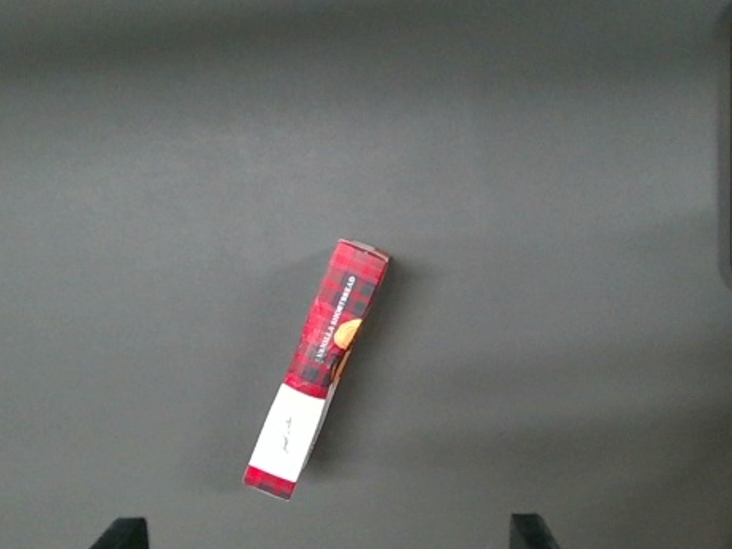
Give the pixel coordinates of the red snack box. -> (319, 369)
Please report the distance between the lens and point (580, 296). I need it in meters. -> 0.540 m
